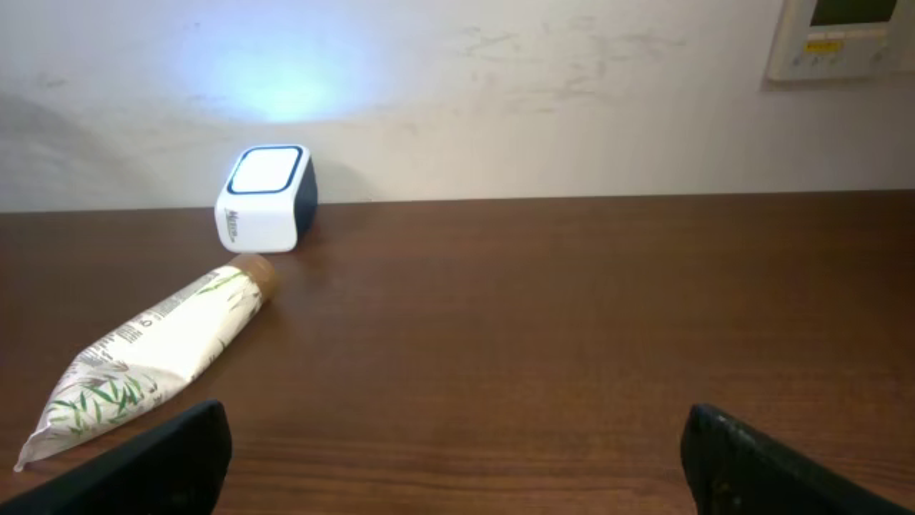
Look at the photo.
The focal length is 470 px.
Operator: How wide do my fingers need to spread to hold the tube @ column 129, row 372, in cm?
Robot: about 6.5 centimetres
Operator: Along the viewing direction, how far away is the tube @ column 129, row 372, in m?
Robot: about 0.311 metres
